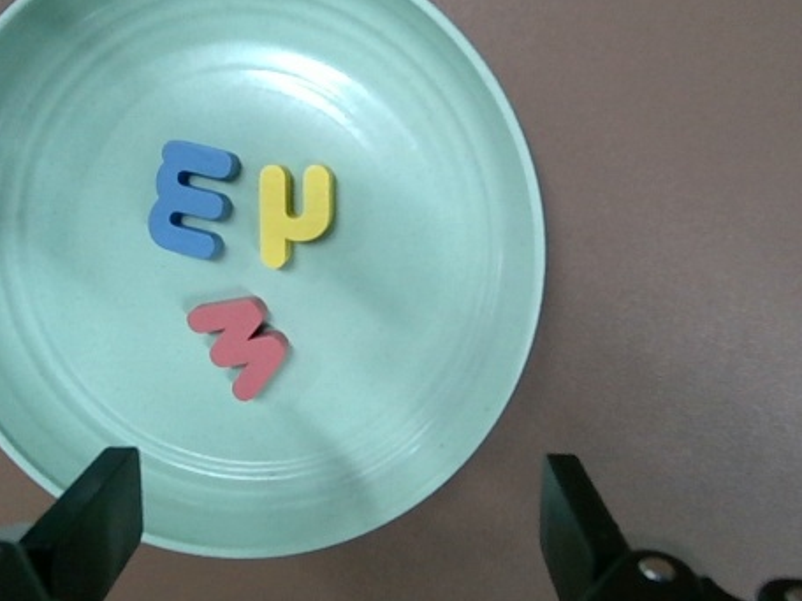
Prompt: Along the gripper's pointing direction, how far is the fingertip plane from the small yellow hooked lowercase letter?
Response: 6.6 cm

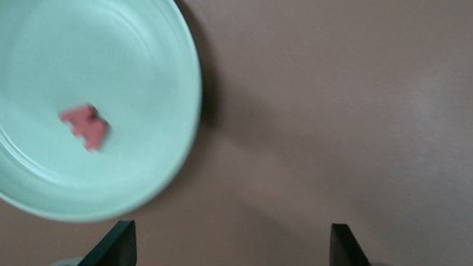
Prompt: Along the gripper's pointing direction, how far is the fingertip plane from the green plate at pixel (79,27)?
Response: 9.1 cm

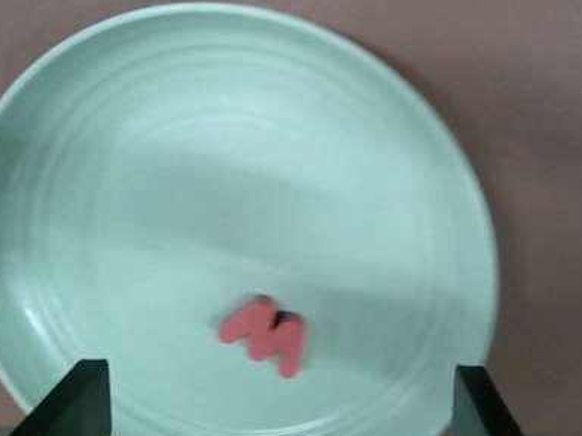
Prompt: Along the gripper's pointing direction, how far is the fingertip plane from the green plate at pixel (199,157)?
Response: 6.7 cm

